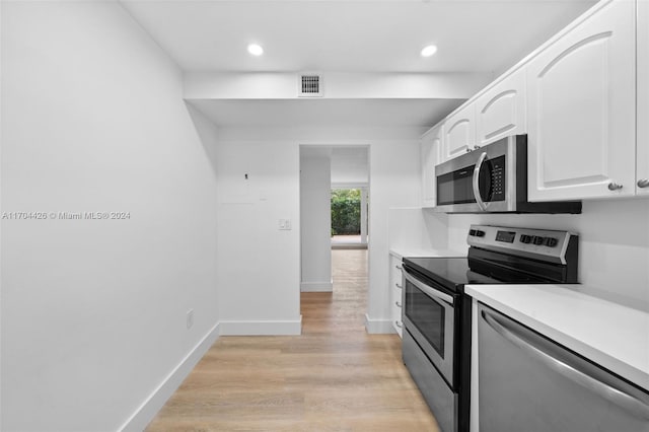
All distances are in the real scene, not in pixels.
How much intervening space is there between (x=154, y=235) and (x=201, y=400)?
1163 millimetres

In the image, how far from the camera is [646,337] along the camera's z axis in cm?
80

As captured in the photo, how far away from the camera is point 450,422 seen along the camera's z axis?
138 centimetres

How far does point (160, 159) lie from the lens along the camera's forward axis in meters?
1.76

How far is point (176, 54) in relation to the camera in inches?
74.3

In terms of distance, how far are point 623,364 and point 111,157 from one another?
6.84ft

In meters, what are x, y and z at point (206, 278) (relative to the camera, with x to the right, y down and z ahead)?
(-1.11, 0.59, 2.49)

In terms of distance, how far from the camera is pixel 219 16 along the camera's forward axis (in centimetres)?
153

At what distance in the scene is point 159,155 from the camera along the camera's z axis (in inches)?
68.7

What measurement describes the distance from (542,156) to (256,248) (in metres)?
2.40

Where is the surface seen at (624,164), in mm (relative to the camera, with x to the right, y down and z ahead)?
(1060, -181, 936)

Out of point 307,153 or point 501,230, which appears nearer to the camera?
point 501,230

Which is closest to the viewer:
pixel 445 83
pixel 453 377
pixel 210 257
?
pixel 453 377

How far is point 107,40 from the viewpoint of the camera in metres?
1.34

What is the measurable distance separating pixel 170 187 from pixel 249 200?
0.93 metres

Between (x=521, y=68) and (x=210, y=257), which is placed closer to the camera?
(x=521, y=68)

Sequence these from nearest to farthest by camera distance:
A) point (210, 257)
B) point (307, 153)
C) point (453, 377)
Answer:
point (453, 377) → point (210, 257) → point (307, 153)

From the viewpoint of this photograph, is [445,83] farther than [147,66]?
Yes

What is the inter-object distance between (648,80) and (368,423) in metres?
2.01

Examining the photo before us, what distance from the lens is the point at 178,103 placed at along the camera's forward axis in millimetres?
2023

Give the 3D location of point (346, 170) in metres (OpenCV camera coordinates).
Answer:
(0.56, -1.16, 6.79)

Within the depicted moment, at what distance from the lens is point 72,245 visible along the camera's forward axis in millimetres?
1141

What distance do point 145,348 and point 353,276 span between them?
4.11m
